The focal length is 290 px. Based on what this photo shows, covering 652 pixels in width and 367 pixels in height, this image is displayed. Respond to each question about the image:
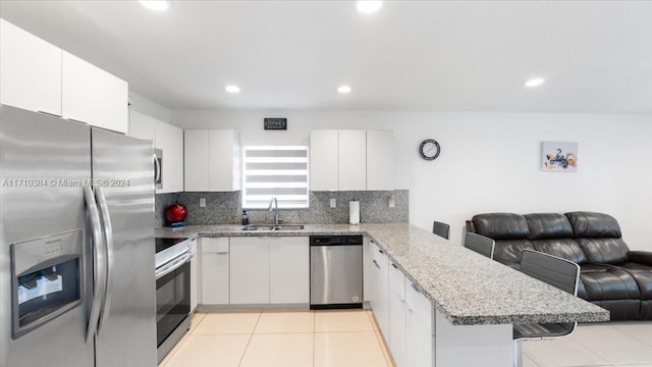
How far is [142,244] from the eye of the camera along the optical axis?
4.95 feet

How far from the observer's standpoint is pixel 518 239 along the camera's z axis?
360 cm

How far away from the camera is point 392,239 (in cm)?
261

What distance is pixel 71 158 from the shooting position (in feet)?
3.56

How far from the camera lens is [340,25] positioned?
1749 mm

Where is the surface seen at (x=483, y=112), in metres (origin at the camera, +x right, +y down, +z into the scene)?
(2.12, -0.95, 3.90)

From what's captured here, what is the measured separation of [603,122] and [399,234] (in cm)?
355

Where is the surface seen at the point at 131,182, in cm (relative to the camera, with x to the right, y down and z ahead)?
(-95, 0, 142)

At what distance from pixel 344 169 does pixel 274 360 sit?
2.06 m

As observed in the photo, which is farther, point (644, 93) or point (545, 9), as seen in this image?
point (644, 93)

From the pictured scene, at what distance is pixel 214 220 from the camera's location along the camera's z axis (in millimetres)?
3734

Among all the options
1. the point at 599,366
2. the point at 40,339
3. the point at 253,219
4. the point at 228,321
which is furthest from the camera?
the point at 253,219

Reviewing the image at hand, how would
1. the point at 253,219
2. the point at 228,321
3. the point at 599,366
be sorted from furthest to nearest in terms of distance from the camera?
the point at 253,219 > the point at 228,321 > the point at 599,366

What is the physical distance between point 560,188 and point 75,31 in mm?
5304

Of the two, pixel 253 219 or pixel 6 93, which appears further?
pixel 253 219

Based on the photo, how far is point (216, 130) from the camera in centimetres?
343

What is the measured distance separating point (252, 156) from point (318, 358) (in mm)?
2460

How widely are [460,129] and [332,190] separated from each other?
1.96 m

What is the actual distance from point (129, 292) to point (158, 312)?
104cm

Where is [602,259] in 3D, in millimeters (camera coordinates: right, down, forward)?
(3318, 911, 3473)

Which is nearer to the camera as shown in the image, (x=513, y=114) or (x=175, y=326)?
(x=175, y=326)

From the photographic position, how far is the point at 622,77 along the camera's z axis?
2676 millimetres

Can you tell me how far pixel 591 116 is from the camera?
3973 mm
